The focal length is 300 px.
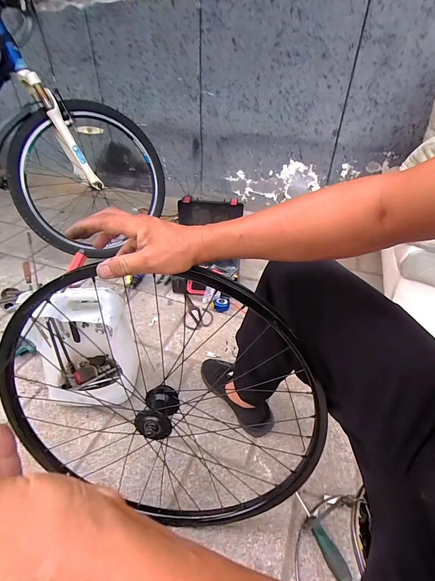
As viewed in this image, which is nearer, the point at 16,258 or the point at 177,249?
the point at 177,249

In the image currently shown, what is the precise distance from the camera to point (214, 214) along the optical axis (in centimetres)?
123.0

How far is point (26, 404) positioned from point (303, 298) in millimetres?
811

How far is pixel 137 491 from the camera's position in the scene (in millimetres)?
664

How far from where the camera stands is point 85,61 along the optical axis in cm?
143.4

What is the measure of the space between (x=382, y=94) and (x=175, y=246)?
1.364 m

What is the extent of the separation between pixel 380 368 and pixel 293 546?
0.431 meters

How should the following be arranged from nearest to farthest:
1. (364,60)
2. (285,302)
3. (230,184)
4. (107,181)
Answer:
(285,302), (364,60), (230,184), (107,181)

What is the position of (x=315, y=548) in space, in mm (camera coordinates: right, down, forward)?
(194, 510, 583)

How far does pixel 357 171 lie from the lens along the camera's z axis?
1477mm

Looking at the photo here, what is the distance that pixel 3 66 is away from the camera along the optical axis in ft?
3.284

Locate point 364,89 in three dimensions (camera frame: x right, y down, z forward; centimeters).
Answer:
(62.2, -85.4, 125.4)

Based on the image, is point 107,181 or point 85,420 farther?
point 107,181

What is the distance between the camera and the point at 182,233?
0.384 m

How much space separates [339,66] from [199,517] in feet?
5.394

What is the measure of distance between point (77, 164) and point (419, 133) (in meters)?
1.458

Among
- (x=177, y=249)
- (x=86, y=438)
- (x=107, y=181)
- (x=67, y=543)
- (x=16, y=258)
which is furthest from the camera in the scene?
(x=107, y=181)

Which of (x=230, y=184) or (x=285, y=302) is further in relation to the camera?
(x=230, y=184)

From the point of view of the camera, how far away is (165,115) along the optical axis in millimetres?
1523

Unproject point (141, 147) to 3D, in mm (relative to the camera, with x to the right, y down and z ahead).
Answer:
(-343, -642, 1327)

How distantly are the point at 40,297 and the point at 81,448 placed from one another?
1.622ft

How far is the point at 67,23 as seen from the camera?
1.321 meters

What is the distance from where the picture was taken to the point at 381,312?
468mm
